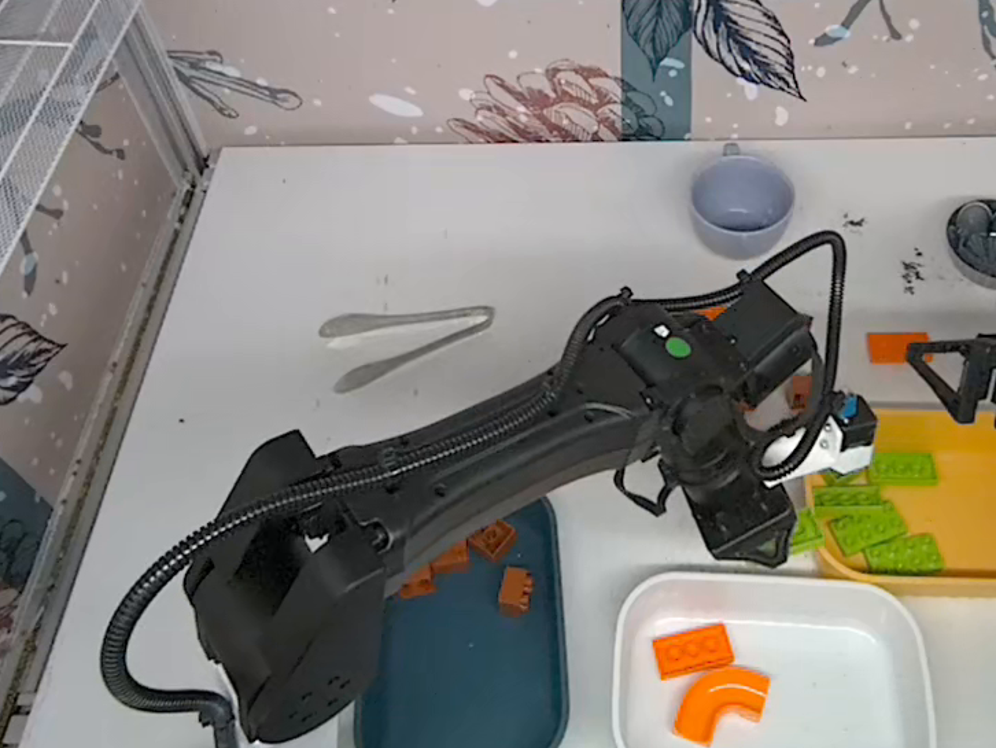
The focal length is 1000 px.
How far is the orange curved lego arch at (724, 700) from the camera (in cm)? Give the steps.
Edges: (674, 720), (773, 680)
Physical size ≈ 8.9 cm
Size in the image = √((773 - 674)² + (720 - 680)²) = 107 px
Distance from the camera = focal length × physical size / size in the image = 1000 × 8.9 / 107 = 83.2 cm
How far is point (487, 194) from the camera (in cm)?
125.6
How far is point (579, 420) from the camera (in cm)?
53.9
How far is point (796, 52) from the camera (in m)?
1.206
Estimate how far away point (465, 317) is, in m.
1.084
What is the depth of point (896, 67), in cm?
121.7
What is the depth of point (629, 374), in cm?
57.1
